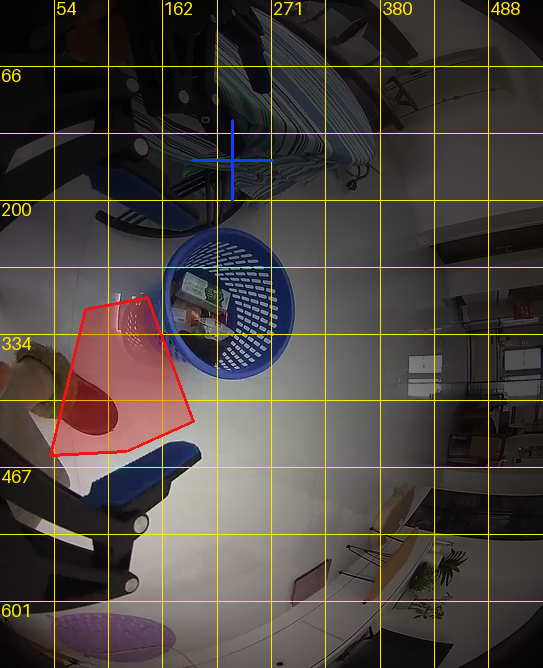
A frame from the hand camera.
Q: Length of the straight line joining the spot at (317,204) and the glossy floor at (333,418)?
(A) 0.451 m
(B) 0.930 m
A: B
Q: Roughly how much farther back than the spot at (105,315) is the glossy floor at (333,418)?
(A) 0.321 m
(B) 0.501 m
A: B
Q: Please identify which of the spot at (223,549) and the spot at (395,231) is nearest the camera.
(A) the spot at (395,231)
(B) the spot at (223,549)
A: B
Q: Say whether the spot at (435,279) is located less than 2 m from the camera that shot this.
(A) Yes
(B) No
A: B
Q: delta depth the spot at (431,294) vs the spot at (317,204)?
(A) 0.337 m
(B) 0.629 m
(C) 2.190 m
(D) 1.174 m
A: D
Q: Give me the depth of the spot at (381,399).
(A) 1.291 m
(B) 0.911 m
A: A
